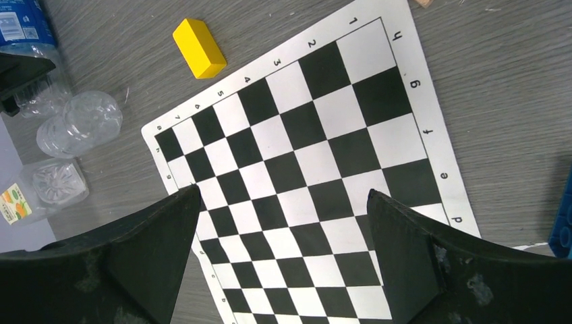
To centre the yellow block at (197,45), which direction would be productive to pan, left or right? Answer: Left.
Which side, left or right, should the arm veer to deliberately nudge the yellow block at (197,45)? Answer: Left.
